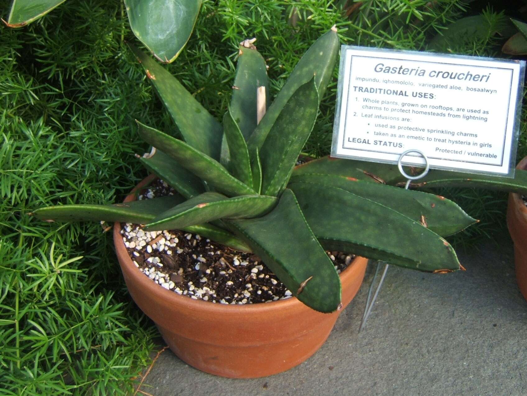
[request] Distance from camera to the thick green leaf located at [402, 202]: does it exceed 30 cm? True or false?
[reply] true
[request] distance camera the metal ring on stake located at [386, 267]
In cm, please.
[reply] 65.5 cm
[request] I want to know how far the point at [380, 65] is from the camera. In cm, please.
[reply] 61.2 cm
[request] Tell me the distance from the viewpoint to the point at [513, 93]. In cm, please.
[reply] 60.2 cm
